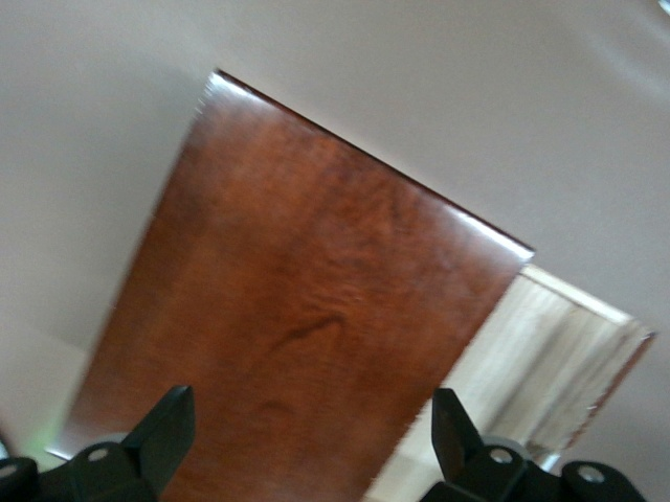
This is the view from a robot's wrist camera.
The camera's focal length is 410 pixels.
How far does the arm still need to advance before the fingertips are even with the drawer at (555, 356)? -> 23.4 centimeters
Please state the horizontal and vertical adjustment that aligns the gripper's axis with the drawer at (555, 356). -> 22.7 centimeters right, then 5.9 centimeters down
